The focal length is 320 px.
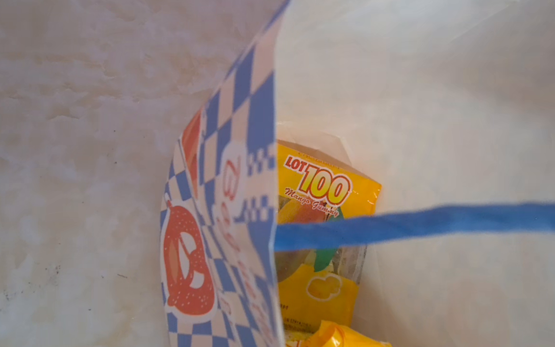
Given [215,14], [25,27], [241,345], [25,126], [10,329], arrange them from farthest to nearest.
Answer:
1. [215,14]
2. [25,27]
3. [25,126]
4. [10,329]
5. [241,345]

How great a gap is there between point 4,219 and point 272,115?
0.309 metres

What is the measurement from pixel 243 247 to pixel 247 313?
0.073 ft

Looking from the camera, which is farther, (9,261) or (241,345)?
(9,261)

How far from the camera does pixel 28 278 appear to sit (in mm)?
269

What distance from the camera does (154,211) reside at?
323 millimetres

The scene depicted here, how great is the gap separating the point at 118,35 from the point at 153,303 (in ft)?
0.895

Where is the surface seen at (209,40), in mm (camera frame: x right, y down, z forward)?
(-83, -151, 414)

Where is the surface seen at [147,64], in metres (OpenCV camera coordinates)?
(-0.145, -0.112, 0.374)

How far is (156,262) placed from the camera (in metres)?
0.307

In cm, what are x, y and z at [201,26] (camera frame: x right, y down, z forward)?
(-9.4, -16.7, 41.7)

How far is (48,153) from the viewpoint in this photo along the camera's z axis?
1.009 ft

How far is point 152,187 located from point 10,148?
0.123 m

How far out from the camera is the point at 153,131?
1.149ft

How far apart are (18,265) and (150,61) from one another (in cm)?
22.9

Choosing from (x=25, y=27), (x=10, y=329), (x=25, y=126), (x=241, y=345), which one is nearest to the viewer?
(x=241, y=345)

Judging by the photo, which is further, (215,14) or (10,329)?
(215,14)

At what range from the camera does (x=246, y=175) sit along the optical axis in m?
0.087

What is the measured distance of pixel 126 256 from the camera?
0.987ft

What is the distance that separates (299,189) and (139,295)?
173 mm

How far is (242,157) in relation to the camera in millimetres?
89

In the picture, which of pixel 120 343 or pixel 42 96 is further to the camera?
pixel 42 96

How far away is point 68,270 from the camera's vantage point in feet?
0.921
